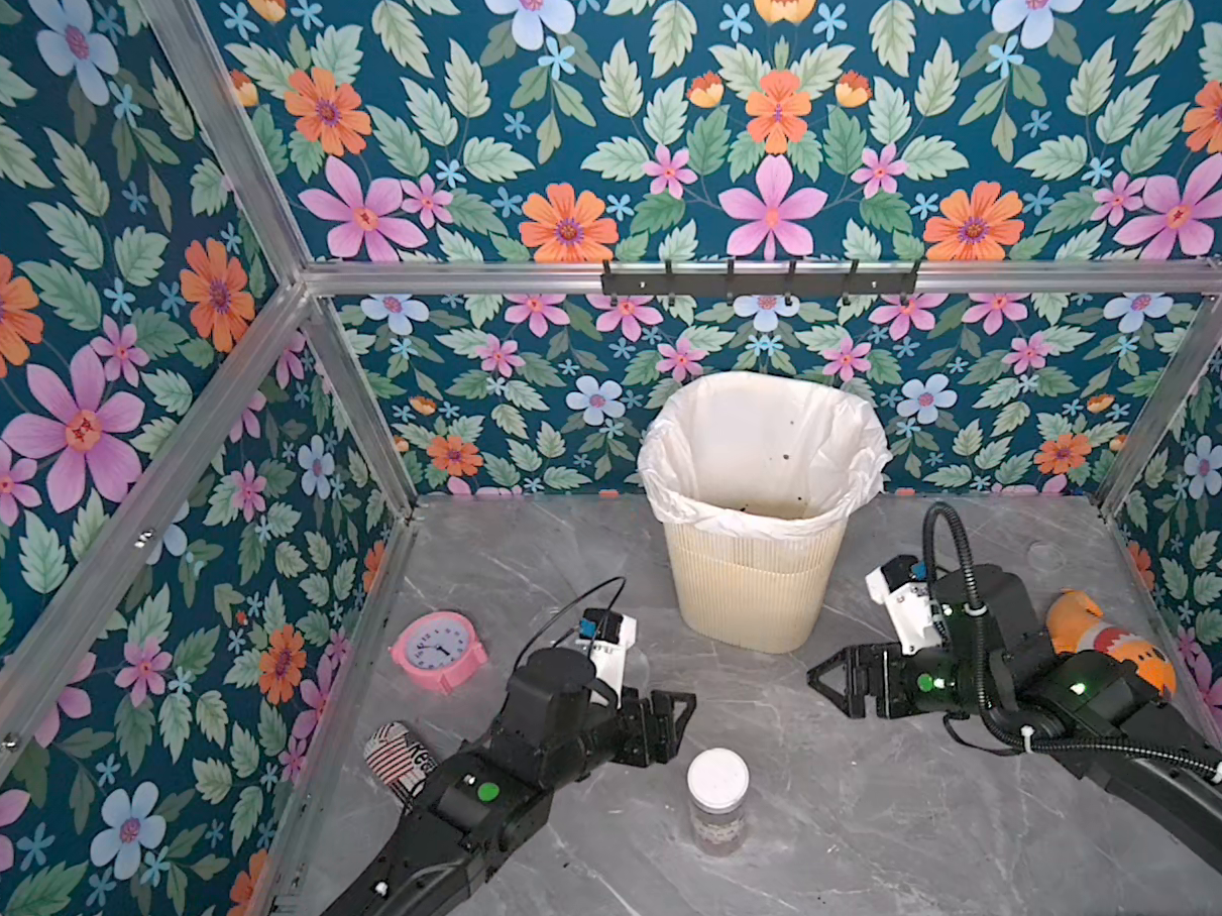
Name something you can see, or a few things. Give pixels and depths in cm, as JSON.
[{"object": "white plastic bin liner", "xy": [759, 455], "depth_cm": 99.3}]
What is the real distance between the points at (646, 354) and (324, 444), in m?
0.474
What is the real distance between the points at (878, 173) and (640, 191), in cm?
27.9
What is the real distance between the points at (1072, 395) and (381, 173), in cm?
97.8
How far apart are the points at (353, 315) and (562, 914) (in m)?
0.814
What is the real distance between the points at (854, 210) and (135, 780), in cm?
99.0
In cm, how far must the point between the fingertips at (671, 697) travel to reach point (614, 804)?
21.4
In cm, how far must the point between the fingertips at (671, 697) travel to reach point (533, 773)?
22.1
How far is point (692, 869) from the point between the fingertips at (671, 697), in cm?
23.0
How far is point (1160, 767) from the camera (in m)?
0.485
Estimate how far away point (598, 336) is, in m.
1.033
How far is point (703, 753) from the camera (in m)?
0.771
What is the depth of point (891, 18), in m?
0.742
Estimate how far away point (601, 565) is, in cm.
114.3
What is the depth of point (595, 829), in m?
0.888
